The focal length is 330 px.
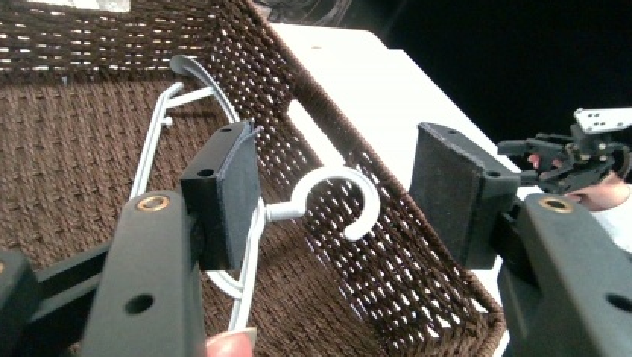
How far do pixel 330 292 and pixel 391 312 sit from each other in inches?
2.15

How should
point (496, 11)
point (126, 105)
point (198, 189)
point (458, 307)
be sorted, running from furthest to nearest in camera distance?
point (496, 11), point (126, 105), point (458, 307), point (198, 189)

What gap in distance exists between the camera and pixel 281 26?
604 mm

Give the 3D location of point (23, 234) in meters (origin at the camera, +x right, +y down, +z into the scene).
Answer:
(-0.190, 0.037, 0.214)

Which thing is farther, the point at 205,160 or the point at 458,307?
the point at 458,307

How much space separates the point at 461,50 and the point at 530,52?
0.791 ft

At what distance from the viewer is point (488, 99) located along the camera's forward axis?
127.2 cm

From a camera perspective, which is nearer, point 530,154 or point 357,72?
point 530,154

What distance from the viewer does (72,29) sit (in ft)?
0.930

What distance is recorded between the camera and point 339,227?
292mm

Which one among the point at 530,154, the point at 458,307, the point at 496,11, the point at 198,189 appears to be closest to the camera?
the point at 198,189

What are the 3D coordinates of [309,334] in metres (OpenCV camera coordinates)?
(-0.005, 0.124, 0.260)

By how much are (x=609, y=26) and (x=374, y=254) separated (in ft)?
4.091

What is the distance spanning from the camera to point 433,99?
2.291 feet

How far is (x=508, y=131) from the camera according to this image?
1257mm

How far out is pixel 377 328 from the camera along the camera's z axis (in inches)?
11.23

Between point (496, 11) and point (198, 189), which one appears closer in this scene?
point (198, 189)

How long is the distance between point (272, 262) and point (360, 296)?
0.274 feet

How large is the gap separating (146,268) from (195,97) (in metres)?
0.320

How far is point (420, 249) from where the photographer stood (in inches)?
9.42

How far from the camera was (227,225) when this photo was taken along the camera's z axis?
8.3 centimetres

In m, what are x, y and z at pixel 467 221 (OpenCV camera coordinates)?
(0.041, 0.011, 0.089)

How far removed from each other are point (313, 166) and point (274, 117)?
0.214 ft
